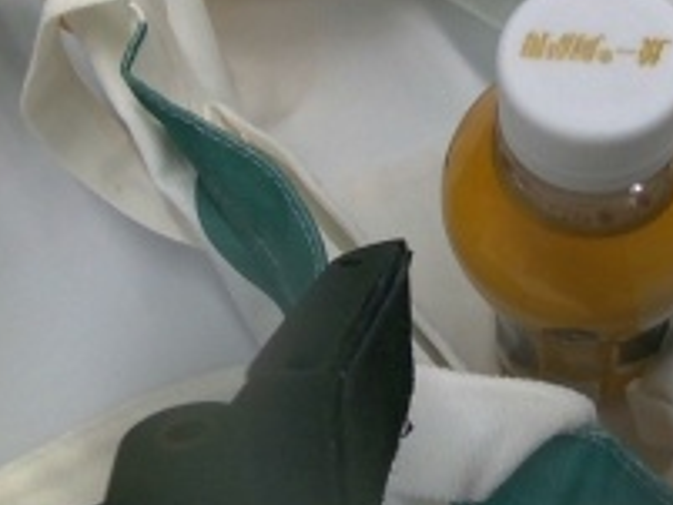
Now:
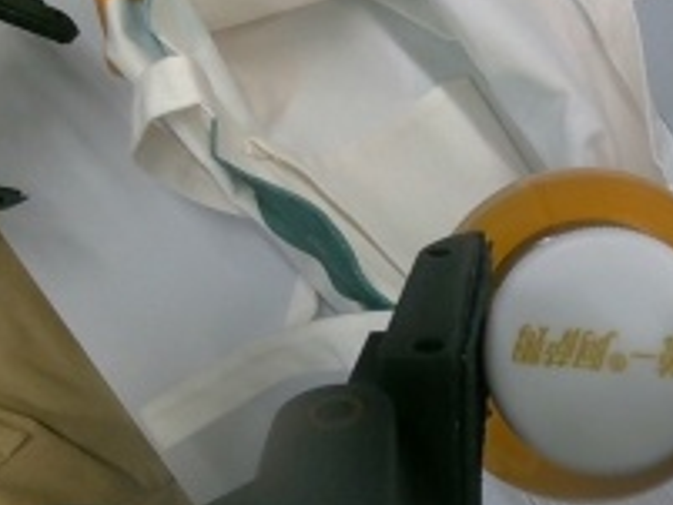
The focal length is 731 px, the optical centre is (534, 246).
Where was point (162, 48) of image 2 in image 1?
out of view
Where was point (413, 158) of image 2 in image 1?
hidden
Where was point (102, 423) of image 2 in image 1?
out of view
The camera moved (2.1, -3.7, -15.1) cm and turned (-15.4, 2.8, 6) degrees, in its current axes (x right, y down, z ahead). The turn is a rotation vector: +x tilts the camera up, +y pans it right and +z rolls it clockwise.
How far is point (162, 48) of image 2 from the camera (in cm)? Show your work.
Same point in image 1: out of view, so can't triangulate
Depth ≈ 31.7 cm
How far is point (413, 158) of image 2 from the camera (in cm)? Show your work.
Same point in image 1: hidden, so can't triangulate
Depth ≈ 41.3 cm
